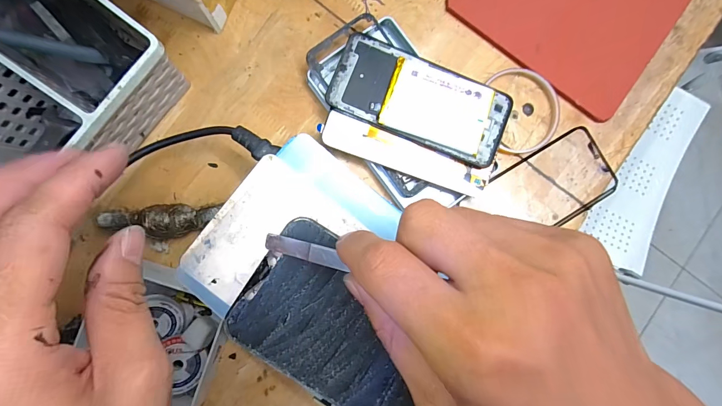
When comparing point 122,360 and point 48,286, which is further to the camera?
point 122,360

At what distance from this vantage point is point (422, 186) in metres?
0.328

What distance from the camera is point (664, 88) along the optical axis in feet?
1.141

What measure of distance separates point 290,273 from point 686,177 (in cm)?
131.4

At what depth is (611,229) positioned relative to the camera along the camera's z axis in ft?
2.135

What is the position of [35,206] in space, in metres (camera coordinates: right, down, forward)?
(-0.105, 0.001, 0.113)

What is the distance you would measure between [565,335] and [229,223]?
0.162 meters

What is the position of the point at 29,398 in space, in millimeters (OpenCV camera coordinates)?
(-96, 57, 101)

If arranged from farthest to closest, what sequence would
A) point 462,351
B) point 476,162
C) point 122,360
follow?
point 476,162 > point 122,360 > point 462,351

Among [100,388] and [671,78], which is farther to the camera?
[671,78]

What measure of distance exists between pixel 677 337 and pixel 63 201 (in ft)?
4.947

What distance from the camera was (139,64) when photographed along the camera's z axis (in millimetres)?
245

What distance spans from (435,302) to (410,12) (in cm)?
31.3

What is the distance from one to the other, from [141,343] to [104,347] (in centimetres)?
1.2

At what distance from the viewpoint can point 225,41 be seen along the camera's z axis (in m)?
0.325

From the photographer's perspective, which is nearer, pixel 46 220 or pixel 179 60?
pixel 46 220

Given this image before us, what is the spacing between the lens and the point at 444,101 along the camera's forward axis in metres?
0.312

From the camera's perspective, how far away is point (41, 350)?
4.12 inches

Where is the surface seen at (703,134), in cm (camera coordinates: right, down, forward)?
(100.8, -20.2, 102.3)

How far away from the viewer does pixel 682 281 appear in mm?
1056

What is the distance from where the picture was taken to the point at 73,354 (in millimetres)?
118

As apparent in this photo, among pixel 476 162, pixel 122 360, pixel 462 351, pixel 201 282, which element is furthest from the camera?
pixel 476 162

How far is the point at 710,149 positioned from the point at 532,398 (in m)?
1.333
